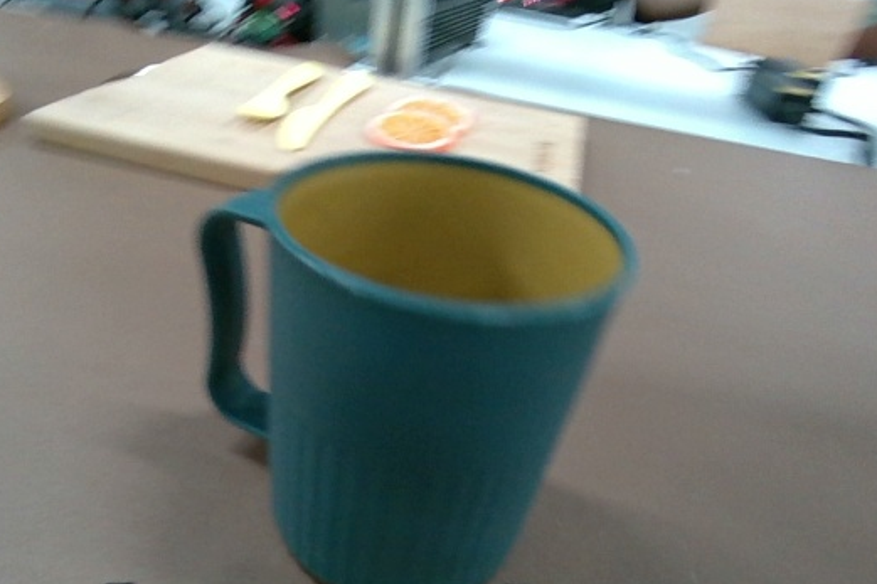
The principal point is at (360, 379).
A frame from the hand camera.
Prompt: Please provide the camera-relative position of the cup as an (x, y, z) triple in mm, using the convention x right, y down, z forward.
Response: [24, -25, 181]

